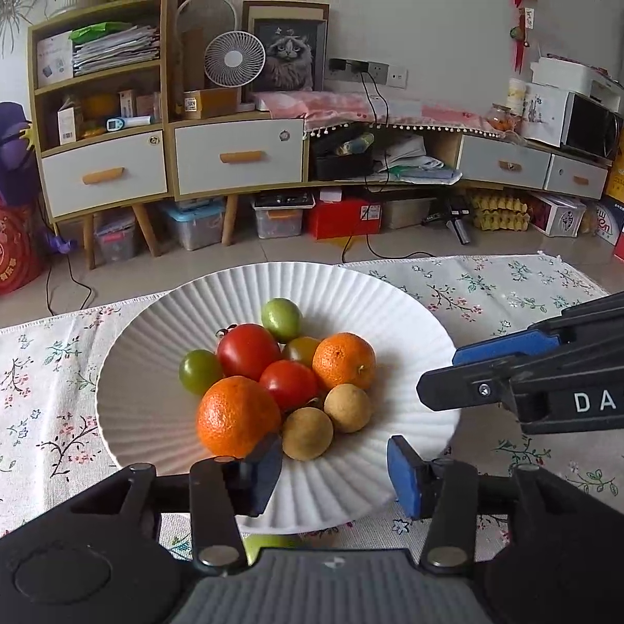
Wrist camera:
The real width of the small brown round fruit located at [346, 406] is roughly 2.2 cm.
When the green tomato located at [200, 370] and the red bag located at [13, 260] are compared by distance to the camera, the closer is the green tomato.
As the crow flies, the small brown round fruit located at [346, 406] to the red bag located at [13, 260] is 123.2 cm.
